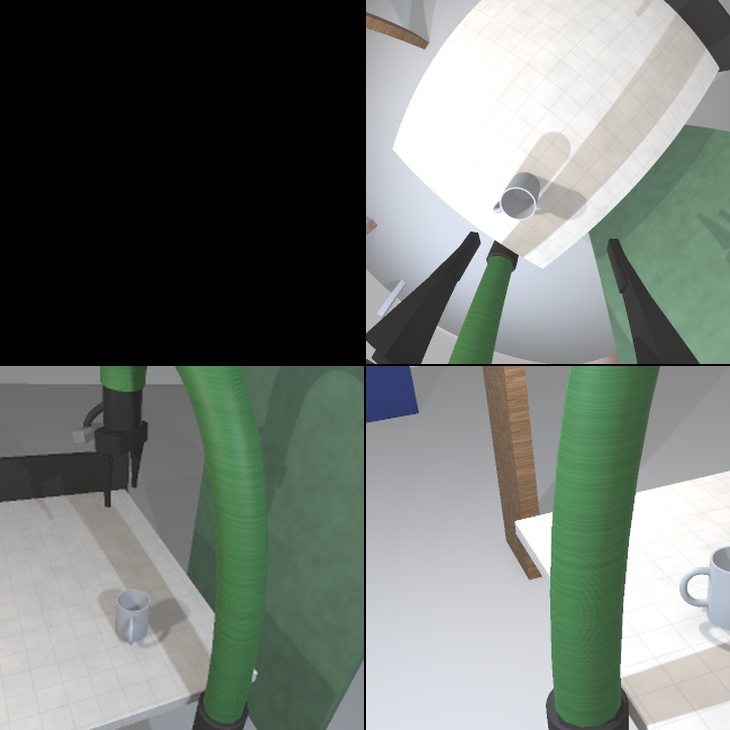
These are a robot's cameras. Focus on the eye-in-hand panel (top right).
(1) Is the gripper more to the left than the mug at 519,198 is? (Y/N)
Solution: N
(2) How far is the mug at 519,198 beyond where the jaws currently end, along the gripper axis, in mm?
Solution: 265
